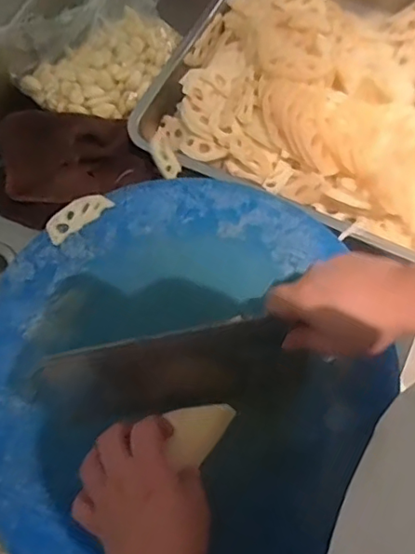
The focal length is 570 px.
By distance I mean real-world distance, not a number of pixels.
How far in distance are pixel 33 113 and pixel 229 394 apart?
1.329 ft

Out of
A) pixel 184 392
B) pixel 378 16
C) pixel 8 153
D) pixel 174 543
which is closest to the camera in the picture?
pixel 174 543

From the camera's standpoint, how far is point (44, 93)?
0.690 m

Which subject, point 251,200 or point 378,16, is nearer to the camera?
point 251,200

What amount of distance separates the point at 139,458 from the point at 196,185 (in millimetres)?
305

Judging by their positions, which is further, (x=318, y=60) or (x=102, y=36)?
(x=102, y=36)

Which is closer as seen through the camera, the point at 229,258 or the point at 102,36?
the point at 229,258

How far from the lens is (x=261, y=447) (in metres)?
0.535

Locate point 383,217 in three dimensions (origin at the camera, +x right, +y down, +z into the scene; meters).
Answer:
(0.206, -0.070, 0.650)

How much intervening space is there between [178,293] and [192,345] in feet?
0.190

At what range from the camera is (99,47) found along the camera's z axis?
737 mm

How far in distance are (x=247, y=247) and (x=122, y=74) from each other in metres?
0.295

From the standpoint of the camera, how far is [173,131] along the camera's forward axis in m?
0.722

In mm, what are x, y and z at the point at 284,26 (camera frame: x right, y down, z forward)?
(94, -305, 681)

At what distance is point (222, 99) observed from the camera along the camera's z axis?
68.8 centimetres

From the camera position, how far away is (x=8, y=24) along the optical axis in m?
0.626

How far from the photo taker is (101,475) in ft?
1.487

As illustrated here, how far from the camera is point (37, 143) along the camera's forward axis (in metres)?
0.677

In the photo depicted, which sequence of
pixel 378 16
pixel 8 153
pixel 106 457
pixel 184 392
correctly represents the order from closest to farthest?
pixel 106 457 → pixel 184 392 → pixel 8 153 → pixel 378 16

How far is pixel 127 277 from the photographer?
23.32 inches

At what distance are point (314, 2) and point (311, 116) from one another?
0.222 meters

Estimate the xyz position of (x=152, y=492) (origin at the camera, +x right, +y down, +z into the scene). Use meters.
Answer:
(-0.041, 0.160, 0.424)

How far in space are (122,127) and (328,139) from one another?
25.8 cm
